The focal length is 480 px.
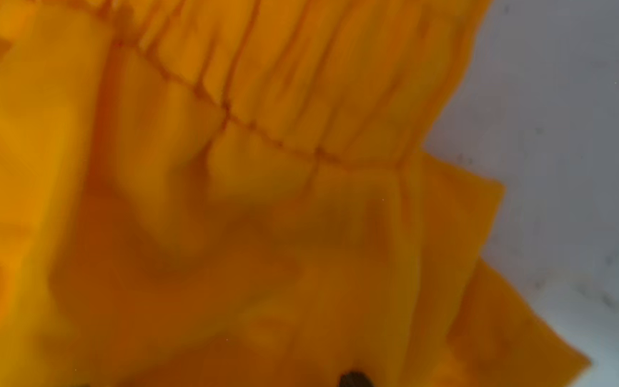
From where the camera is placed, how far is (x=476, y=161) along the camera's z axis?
129 mm

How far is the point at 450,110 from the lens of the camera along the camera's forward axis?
0.126 meters

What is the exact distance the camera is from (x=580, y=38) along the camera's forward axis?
123mm

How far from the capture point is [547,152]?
0.423 feet

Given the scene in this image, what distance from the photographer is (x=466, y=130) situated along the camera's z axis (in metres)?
0.128

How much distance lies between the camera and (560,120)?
127 millimetres
